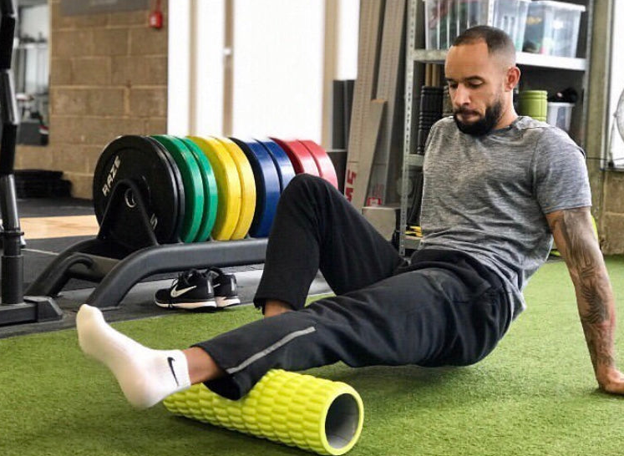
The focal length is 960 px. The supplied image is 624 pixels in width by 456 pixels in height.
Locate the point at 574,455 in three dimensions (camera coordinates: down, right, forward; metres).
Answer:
(0.43, 0.49, 1.79)

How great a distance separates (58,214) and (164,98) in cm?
120

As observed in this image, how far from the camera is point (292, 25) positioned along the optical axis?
21.4 feet

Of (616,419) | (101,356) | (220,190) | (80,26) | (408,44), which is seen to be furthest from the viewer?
(80,26)

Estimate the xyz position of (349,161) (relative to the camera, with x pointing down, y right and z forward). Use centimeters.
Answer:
(-37, 21, 538)

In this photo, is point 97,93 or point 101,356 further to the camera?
point 97,93

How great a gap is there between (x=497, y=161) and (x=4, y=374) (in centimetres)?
130

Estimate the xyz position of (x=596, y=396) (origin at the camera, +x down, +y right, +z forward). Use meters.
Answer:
(0.39, 0.66, 2.23)

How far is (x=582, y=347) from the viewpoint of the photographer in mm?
2796

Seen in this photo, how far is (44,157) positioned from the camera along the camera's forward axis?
27.4ft

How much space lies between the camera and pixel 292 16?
6517 mm

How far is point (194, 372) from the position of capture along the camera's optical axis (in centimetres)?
171

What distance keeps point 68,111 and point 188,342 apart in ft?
18.8

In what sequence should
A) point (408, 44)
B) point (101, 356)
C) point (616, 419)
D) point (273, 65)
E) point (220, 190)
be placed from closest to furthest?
point (101, 356) → point (616, 419) → point (220, 190) → point (408, 44) → point (273, 65)

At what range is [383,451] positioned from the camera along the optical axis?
1798 millimetres

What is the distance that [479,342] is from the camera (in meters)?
2.21

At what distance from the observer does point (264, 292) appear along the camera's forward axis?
83.7 inches

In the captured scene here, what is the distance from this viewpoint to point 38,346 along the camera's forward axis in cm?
268

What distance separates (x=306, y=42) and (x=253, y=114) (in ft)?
2.47

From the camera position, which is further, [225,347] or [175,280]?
[175,280]

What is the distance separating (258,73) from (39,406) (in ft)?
16.4

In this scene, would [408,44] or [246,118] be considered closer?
[408,44]

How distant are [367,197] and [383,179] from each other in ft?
0.44
